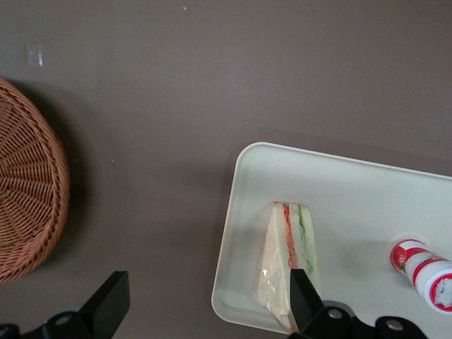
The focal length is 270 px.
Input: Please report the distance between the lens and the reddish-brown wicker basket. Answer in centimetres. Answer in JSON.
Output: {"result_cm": 38.4}
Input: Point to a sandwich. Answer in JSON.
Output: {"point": [282, 261]}
